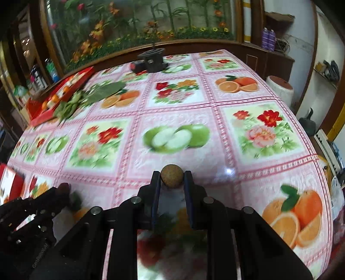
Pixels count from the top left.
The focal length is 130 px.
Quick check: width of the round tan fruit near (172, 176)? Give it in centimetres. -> Around 2 centimetres
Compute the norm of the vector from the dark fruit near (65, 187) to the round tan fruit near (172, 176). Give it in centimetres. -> Around 14 centimetres
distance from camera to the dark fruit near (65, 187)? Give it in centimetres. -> Around 12 centimetres
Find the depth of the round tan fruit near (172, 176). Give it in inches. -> Around 4 inches
